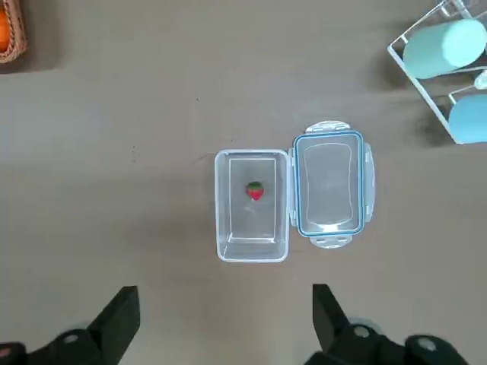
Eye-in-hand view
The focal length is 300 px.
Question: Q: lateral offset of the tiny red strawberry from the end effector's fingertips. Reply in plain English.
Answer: Roughly 27 mm right for the tiny red strawberry.

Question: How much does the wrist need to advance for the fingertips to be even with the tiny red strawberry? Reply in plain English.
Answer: About 400 mm.

